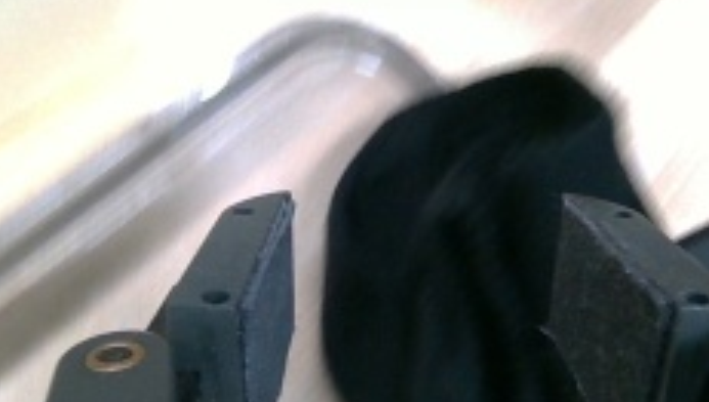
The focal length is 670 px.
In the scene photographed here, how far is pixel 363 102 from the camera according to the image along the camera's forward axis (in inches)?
7.16

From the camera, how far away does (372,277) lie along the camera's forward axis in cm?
15.5

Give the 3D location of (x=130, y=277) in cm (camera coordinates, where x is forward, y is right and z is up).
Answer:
(14.8, -4.9, -1.7)

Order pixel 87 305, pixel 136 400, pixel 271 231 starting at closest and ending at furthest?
1. pixel 136 400
2. pixel 271 231
3. pixel 87 305

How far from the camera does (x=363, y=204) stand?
0.16 meters

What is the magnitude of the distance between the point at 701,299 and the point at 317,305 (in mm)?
104

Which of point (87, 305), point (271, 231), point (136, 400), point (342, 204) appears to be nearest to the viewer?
point (136, 400)

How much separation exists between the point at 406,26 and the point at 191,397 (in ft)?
0.48

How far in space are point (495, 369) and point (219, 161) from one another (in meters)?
0.08

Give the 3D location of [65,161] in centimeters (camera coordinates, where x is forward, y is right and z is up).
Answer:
(15.2, -6.4, 0.9)

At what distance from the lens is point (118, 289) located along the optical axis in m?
0.15

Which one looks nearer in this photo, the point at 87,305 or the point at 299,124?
the point at 87,305

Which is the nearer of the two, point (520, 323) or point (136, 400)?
point (136, 400)

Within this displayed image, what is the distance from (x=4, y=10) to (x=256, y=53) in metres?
0.07

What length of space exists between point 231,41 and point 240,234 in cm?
9.6

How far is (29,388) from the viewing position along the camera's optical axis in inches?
5.31

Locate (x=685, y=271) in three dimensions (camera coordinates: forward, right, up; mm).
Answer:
(74, 38, -8)

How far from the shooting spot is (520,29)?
0.687 feet

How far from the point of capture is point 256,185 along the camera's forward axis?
16.4 centimetres

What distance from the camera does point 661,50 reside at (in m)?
0.23

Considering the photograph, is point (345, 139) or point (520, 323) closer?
point (520, 323)

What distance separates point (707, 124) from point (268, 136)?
15.2 cm

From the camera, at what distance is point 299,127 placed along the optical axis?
17.4cm
